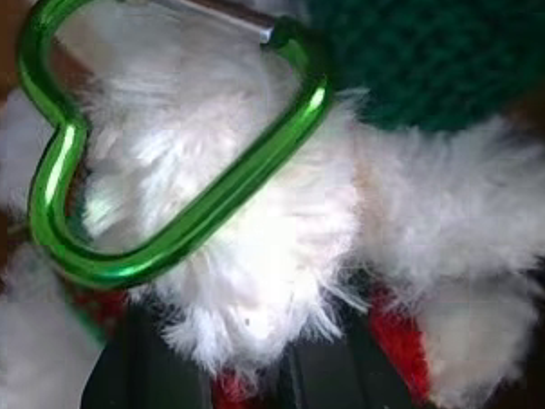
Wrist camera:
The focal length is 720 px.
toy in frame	Y.
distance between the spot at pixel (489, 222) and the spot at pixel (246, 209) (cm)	4
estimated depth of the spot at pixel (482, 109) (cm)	10
